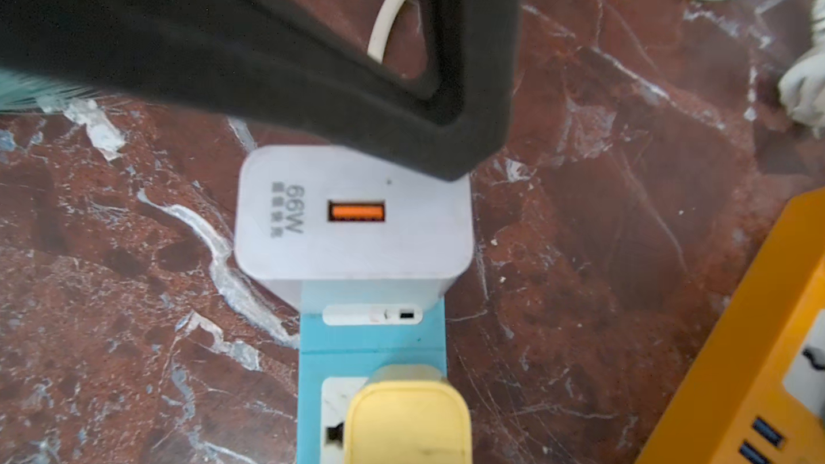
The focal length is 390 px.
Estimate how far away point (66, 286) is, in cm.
15.5
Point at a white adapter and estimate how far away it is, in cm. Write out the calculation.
Pixel: (354, 242)
Edge pixels: (235, 235), (472, 235)
Apparent span = 472 - 235 = 237 px
Real span ≈ 5.1 cm
Distance = focal length * real span / apparent span = 390 * 5.1 / 237 = 8.4 cm
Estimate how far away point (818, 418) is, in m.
0.13
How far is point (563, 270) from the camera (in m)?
0.17
